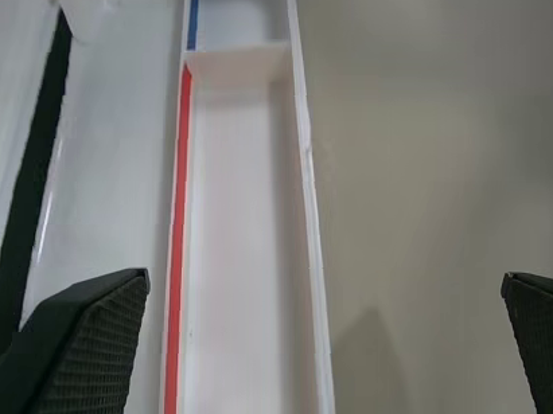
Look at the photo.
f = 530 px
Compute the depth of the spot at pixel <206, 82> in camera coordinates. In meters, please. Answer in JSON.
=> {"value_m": 0.175}
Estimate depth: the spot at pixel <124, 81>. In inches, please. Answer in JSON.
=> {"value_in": 7.2}
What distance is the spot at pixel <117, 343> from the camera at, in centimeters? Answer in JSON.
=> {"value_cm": 8.4}
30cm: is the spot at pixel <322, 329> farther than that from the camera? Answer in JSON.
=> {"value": false}
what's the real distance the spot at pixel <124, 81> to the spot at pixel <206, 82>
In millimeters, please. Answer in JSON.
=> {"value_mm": 30}
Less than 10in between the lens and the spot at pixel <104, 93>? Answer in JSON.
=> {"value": true}
